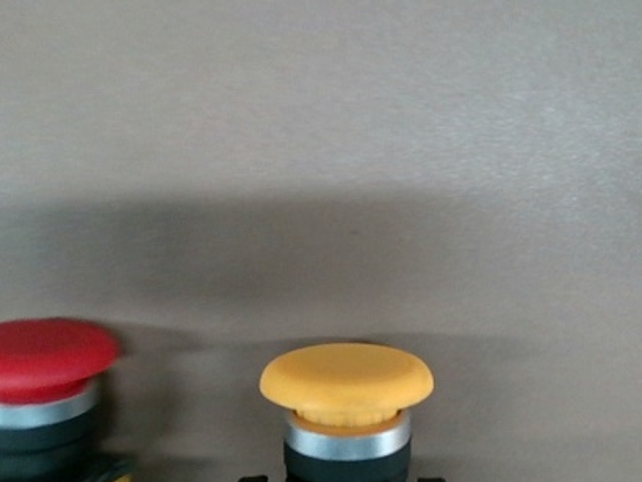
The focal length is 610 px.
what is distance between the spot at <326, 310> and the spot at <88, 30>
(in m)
Roughly 0.093m.
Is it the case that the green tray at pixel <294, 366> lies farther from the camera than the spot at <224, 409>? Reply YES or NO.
I can't find the green tray in this picture.
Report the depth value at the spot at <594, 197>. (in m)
That's 0.154m.
